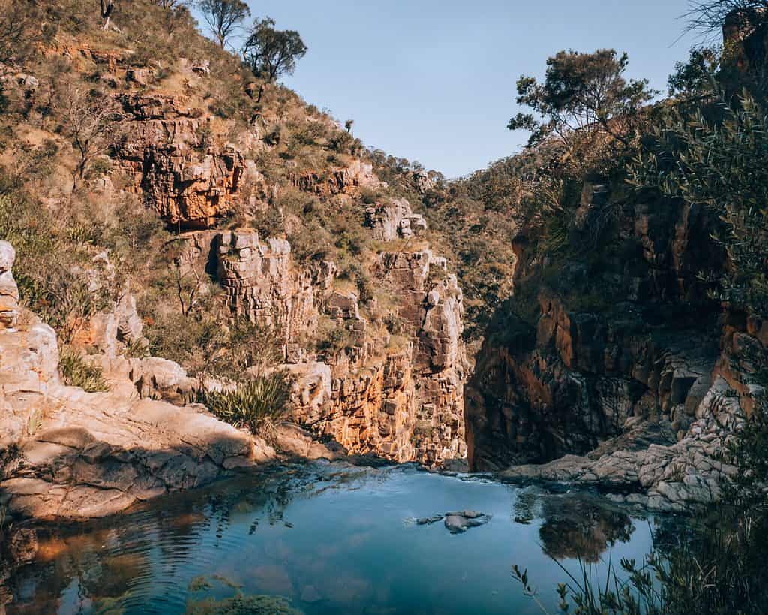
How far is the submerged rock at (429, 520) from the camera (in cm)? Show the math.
Edge pixels: (415, 523), (444, 517)
Physical size ≈ 37.4 cm
Size in pixels = √((444 − 415)² + (523 − 517)²) = 30 px
Focal length ≈ 500 px
Depth = focal length × physical size ÷ size in pixels = 500 × 37.4 ÷ 30 = 623.3 cm
